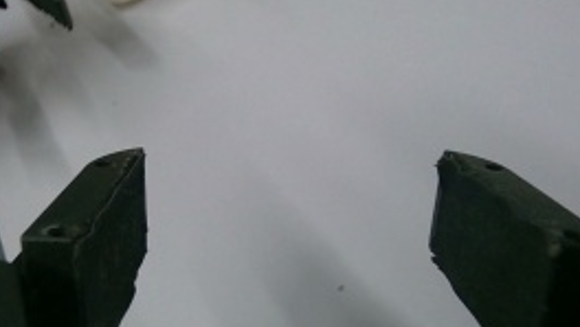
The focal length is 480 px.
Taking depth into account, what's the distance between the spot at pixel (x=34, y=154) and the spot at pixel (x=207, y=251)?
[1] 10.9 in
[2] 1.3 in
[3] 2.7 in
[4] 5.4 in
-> 4
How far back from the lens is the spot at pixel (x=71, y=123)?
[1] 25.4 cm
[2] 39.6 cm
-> 1
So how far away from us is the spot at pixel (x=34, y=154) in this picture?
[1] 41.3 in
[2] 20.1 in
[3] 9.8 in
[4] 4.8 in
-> 3
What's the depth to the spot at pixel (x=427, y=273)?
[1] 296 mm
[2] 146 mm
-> 2
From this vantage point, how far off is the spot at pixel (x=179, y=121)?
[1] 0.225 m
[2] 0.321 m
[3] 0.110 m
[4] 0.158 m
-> 1
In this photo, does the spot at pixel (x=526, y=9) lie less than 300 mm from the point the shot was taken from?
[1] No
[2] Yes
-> 2
